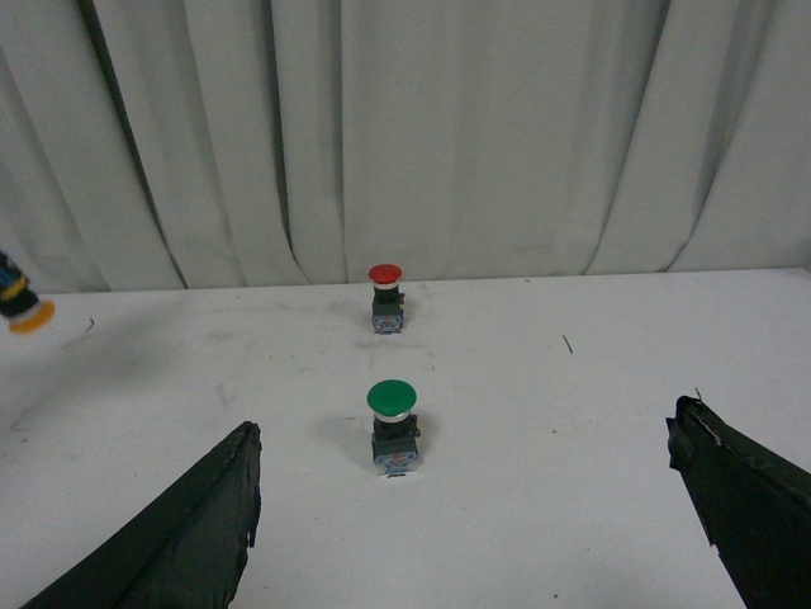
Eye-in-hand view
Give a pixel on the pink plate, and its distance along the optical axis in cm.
Not in view.

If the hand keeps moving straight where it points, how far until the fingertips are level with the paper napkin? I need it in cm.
Not found.

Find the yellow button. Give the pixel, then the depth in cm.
23,308, 39.2 centimetres

